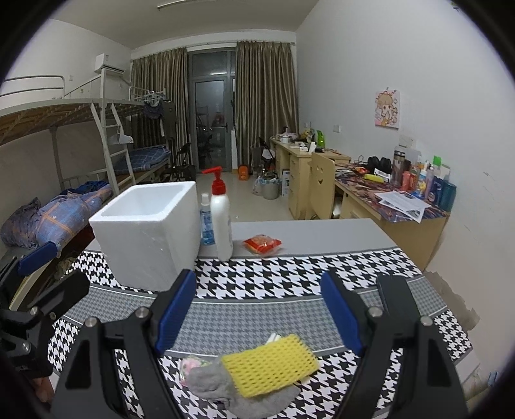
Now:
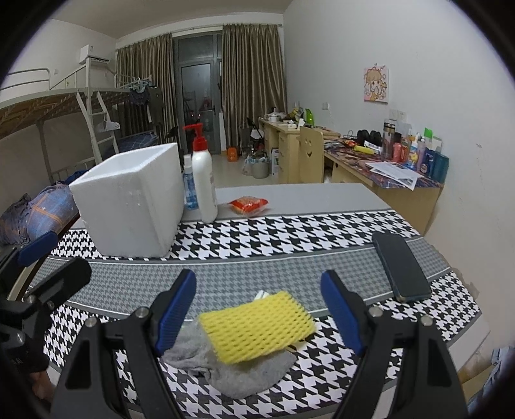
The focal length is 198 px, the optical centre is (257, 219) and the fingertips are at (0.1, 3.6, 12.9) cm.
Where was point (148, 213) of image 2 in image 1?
[170, 257]
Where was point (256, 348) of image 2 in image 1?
[269, 384]
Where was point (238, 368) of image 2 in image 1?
[252, 398]
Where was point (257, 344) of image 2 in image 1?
[270, 381]
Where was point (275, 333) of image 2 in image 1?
[285, 372]
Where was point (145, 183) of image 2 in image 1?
[168, 231]
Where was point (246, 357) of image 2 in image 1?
[261, 392]
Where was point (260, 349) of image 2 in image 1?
[273, 385]
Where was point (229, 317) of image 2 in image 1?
[248, 359]
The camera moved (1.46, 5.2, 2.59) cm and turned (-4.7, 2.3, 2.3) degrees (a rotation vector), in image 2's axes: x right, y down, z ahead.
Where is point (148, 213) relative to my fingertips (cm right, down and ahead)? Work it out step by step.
Match in image 1: (170, 257)
Lens distortion: too large to triangulate
Estimated depth ≈ 26.5 cm
Right of the camera ≈ -16.4 cm
Down from the camera ≈ -0.9 cm
Offset = (right, down, depth) - fingertips = (-16.4, -0.9, 26.5) - (0.1, 3.6, 12.9) = (-16.5, -4.5, 13.6) cm
Between the fingers? no
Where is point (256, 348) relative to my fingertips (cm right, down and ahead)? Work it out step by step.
Match in image 1: (269, 384)
Lens distortion: too large to triangulate
Estimated depth ≈ 14.7 cm
Right of the camera ≈ -0.1 cm
Down from the camera ≈ 11.3 cm
Offset = (right, down, depth) - fingertips = (-0.1, 11.3, 14.7) - (0.1, 3.6, 12.9) = (-0.2, 7.7, 1.8) cm
Between the fingers? no
